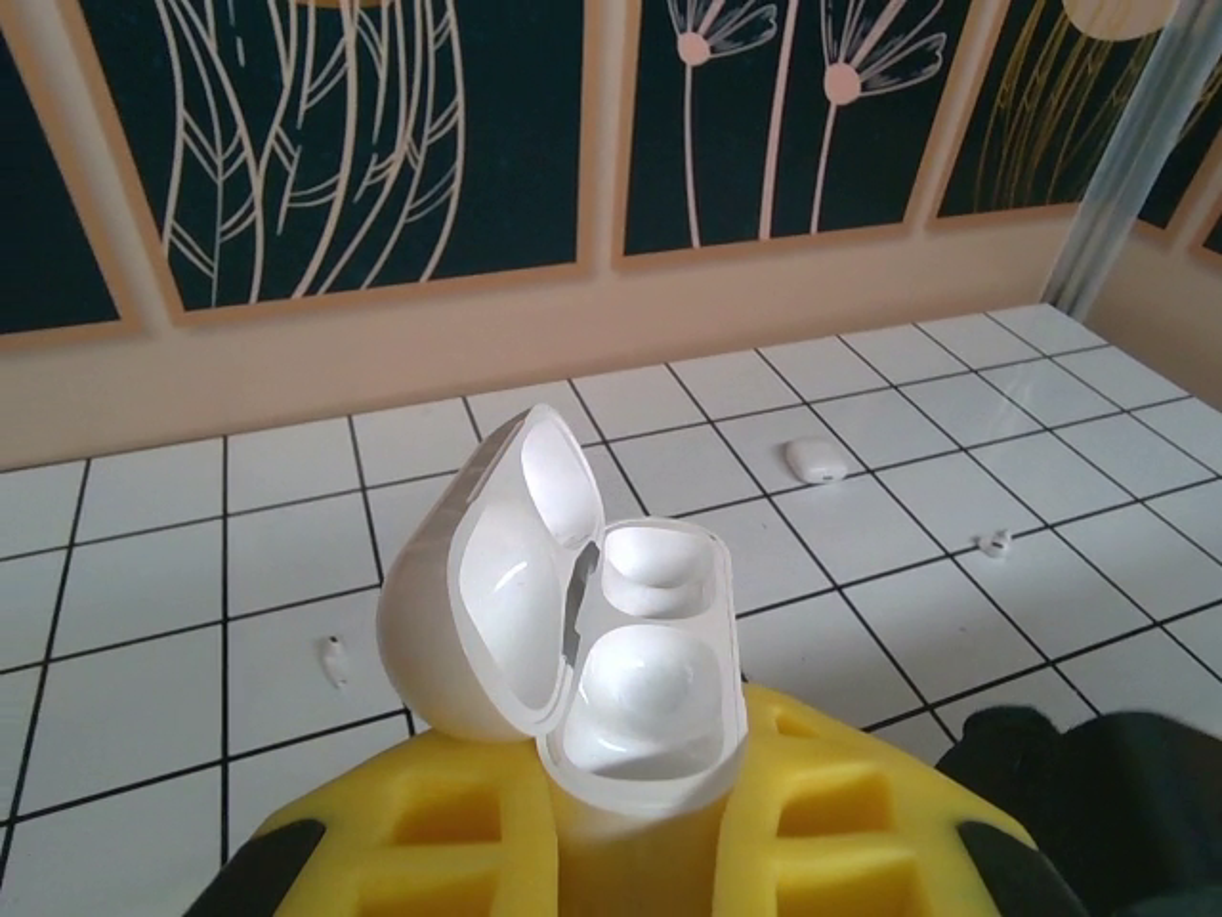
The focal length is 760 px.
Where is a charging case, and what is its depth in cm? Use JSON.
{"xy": [537, 621], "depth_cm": 8.3}
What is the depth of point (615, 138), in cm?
59.5
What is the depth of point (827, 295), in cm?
78.1
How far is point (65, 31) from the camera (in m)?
0.433
